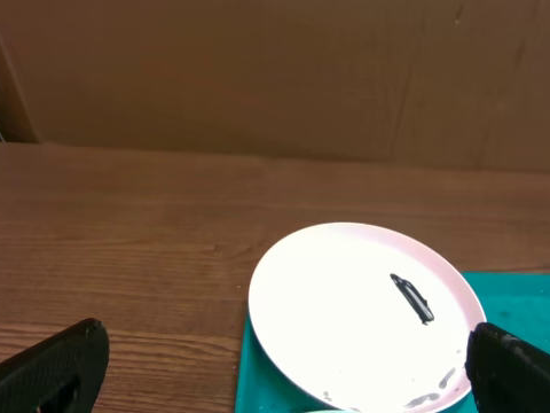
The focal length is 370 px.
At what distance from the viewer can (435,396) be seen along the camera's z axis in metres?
0.247

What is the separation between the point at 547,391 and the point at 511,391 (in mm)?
12

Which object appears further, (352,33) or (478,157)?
(478,157)

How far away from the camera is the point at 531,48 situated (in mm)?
500

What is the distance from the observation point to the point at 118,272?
36.7cm

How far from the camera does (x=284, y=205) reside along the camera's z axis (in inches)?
19.10

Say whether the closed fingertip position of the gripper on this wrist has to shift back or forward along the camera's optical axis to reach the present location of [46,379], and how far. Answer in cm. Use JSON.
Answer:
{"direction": "back", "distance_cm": 2.2}

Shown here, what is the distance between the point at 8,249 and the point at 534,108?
2.343ft

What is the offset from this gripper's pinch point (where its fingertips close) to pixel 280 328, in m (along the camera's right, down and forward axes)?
(0.002, 0.061, 0.194)

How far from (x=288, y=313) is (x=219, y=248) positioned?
130 millimetres

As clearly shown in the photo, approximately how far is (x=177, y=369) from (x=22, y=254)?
0.229 metres

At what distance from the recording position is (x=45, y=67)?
1.948ft

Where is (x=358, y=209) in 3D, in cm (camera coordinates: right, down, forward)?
(10.8, 0.4, 48.1)

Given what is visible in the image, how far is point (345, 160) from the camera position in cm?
62.1

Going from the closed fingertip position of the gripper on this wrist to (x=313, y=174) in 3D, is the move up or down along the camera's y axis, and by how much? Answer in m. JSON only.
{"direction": "up", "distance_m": 0.082}

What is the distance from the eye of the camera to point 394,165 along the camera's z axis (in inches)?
23.83

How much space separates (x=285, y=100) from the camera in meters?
0.577

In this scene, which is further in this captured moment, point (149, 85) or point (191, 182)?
point (149, 85)

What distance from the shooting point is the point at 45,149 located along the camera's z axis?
0.625 metres

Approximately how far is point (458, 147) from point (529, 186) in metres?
0.120

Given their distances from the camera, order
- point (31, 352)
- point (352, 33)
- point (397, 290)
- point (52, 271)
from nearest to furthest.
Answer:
point (31, 352), point (397, 290), point (52, 271), point (352, 33)

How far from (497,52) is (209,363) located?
542 mm

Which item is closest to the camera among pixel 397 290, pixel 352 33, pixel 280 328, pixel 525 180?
pixel 280 328

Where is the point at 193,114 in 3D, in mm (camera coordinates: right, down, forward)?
(-132, -149, 608)

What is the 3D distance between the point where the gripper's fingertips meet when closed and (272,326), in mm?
198

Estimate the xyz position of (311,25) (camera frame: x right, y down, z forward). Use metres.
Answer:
(0.051, -0.251, 0.515)

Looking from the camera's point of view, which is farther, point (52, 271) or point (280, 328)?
point (52, 271)
